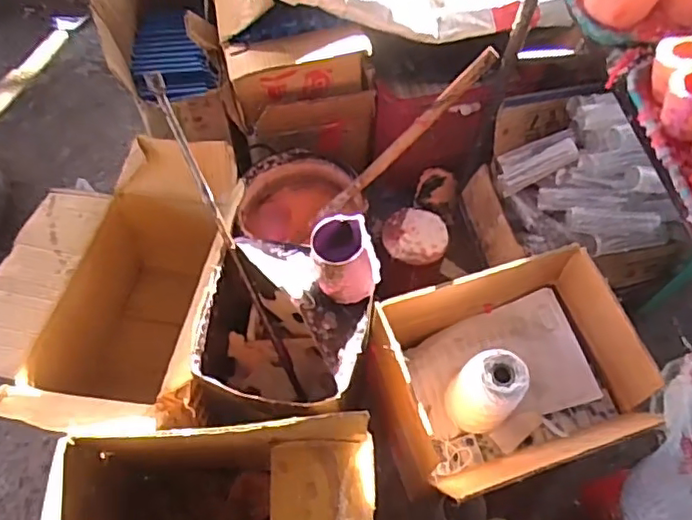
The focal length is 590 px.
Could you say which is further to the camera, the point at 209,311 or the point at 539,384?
the point at 539,384

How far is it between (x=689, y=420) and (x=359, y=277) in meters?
0.476

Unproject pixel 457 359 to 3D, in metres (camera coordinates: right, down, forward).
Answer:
(0.185, 0.165, 0.982)

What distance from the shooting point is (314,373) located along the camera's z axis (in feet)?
3.331

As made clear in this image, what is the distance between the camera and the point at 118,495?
2.438 ft

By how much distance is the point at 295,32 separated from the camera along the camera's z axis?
1061 mm

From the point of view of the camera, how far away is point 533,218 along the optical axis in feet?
3.587

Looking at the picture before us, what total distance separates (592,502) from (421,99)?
0.802 m

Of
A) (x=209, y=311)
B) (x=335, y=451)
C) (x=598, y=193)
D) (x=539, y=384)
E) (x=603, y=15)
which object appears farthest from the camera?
(x=598, y=193)

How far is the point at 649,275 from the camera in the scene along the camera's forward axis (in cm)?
110.1

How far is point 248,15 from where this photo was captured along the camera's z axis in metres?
1.026

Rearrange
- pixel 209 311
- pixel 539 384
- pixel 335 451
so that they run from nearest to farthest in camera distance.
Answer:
pixel 335 451 < pixel 209 311 < pixel 539 384

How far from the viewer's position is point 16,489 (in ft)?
3.380

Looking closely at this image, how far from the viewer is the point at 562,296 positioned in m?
1.008

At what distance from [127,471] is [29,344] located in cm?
29.0

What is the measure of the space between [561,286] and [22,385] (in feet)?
2.842

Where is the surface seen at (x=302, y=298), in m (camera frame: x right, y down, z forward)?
(-0.061, 0.054, 0.836)

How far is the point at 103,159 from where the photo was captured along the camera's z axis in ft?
4.673

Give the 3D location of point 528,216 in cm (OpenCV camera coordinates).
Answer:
(34.0, -8.1, 110.0)

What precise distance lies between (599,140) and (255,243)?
64.7cm

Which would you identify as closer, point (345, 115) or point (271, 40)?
point (271, 40)

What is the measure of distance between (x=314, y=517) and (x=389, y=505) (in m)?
0.379

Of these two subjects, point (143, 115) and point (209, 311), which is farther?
point (143, 115)
